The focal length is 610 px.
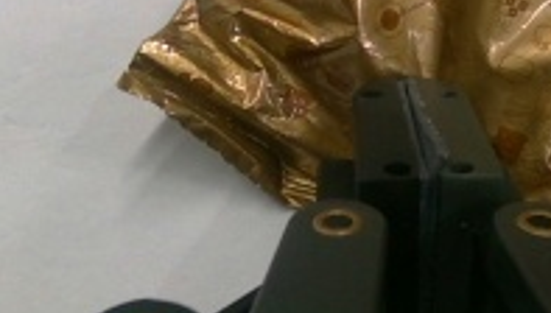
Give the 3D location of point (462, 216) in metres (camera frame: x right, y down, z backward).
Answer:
(0.024, 0.008, -0.075)

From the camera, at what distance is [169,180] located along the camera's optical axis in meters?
0.12

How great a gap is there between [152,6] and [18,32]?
2.7 centimetres

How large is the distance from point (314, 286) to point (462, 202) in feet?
0.08

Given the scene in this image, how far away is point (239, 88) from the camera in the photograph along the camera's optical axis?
9.9 centimetres

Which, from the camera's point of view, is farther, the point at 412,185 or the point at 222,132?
the point at 222,132

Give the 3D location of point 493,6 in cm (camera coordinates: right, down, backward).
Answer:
(3.6, -2.5, -9.5)

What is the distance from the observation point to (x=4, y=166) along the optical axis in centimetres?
11.8

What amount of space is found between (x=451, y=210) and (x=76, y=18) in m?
0.09

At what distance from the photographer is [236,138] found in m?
0.10

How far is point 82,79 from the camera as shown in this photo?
0.12m

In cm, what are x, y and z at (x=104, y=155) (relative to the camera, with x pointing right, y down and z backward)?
(-3.1, 0.0, -11.8)

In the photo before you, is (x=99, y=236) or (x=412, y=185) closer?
(x=412, y=185)

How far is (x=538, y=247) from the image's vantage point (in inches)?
2.52

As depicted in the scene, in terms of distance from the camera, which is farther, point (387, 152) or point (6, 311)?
point (6, 311)

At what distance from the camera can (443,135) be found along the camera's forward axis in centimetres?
8.2

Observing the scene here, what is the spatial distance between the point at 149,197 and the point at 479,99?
0.199 ft

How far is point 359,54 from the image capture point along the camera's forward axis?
100mm

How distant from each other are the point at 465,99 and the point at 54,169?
0.07 meters

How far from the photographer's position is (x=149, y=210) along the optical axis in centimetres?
11.3
